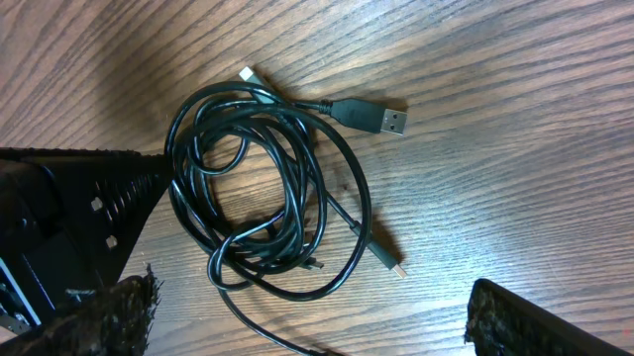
1. Suppose an object were set at the exact midpoint of the coil at 264,188 and the USB plug at 381,118. Would it show up right of the coil at 264,188 in the image?
Yes.
2. If you numbered the small plug at 390,266 and the coil at 264,188 from right to left, which would get number 1: the small plug at 390,266 or the coil at 264,188?
The small plug.
